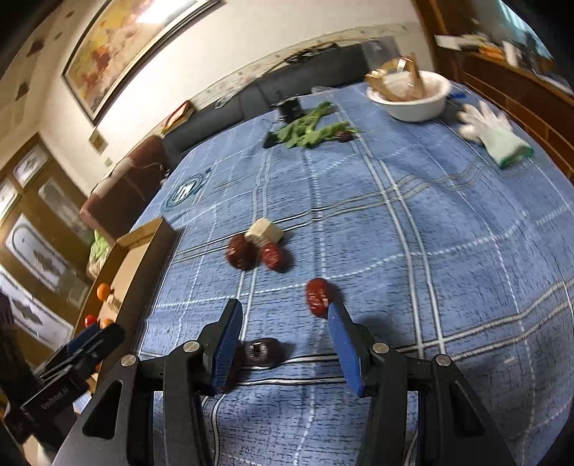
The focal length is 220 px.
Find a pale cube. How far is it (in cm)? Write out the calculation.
Location: (264, 232)
Edge pixels: (252, 224), (276, 244)
Span in the image = sqrt((276 - 252)^2 + (244 - 224)^2) = 31 px
Real span: about 3.1 cm
Distance = focal length * real span / span in the image = 220 * 3.1 / 31 = 22.0 cm
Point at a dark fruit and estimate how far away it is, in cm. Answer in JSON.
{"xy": [262, 352], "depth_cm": 13.8}
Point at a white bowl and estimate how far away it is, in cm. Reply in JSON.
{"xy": [414, 111], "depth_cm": 23.6}
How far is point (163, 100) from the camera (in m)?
1.354
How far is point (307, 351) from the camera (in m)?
0.139
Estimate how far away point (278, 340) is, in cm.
16.0
